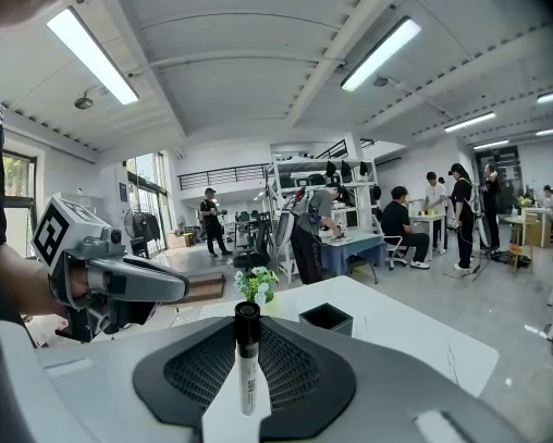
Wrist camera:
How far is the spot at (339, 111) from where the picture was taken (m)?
2.918 meters
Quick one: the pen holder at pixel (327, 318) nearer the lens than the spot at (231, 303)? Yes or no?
yes
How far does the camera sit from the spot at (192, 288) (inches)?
88.7 inches
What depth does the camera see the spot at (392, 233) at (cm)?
241.6 centimeters
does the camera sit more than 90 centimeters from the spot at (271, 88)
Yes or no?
yes
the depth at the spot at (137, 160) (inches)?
163.0 inches
